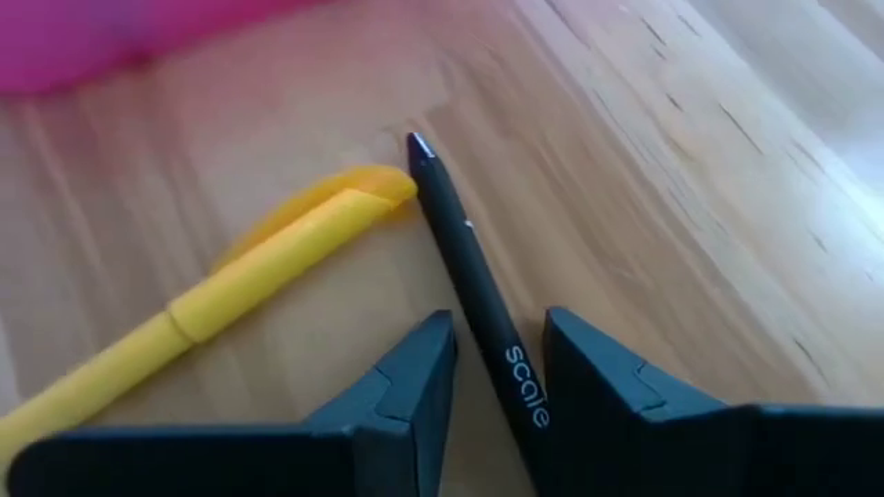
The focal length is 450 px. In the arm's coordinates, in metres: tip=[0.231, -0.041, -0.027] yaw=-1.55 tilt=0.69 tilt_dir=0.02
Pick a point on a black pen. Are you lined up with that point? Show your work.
Black pen: at (477, 296)
Spot straight below the gripper: (492, 328)
Error right in the picture ≈ -0.004 m
Error up in the picture ≈ 0.004 m
Picture right, in the arm's axes = (cos(yaw), sin(yaw)) = (cos(-1.55), sin(-1.55)) = (0.021, -1.000)
Picture up, in the arm's axes = (-sin(yaw), cos(yaw)) = (1.000, 0.021)
Move = error right × picture right + error up × picture up = -0.004 × (0.021, -1.000) + 0.004 × (1.000, 0.021) = (0.004, 0.004) m
Goal = tip + move = (0.231, -0.041) + (0.004, 0.004) = (0.235, -0.037) m
Distance to move = √(0.004² + 0.004²) = 0.006 m
Lined up (within 0.02 m)? 0.006 < 0.02, so yes
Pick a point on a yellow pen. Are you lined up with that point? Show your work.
Yellow pen: at (264, 262)
Spot straight below the gripper: (492, 328)
Error right in the picture ≈ -0.048 m
Error up in the picture ≈ 0.010 m
Picture right, in the arm's axes = (cos(yaw), sin(yaw)) = (cos(-1.55), sin(-1.55)) = (0.021, -1.000)
Picture up, in the arm's axes = (-sin(yaw), cos(yaw)) = (1.000, 0.021)
Move = error right × picture right + error up × picture up = -0.048 × (0.021, -1.000) + 0.010 × (1.000, 0.021) = (0.009, 0.048) m
Goal = tip + move = (0.231, -0.041) + (0.009, 0.048) = (0.240, 0.007) m
Distance to move = √(0.009² + 0.048²) = 0.049 m
Lined up (within 0.02 m)? 0.049 ≥ 0.02, so no
